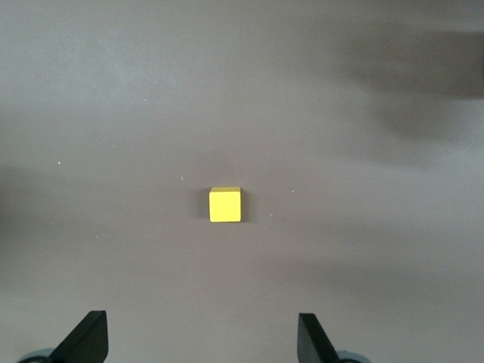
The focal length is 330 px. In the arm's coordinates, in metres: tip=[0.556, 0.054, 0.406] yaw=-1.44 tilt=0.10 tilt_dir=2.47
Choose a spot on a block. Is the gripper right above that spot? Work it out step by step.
Block: at (223, 199)
Spot straight below the gripper: (233, 198)
Gap right in the image ≈ -0.016 m
Gap up in the image ≈ -0.002 m
Image right, in the arm's axes = (cos(yaw), sin(yaw)) = (cos(-1.44), sin(-1.44)) = (0.130, -0.991)
Image up, in the arm's axes = (-sin(yaw), cos(yaw)) = (0.991, 0.130)
Move = gap right · image right + gap up · image up = -0.016 · (0.130, -0.991) + (-0.002) · (0.991, 0.130) = (-0.004, 0.016) m
Target = tip + move = (0.556, 0.054) + (-0.004, 0.016) = (0.552, 0.070) m
Length of the move = √((-0.004)² + 0.016²) = 0.016 m
Lined up (within 0.02 m)? 0.016 < 0.02, so yes
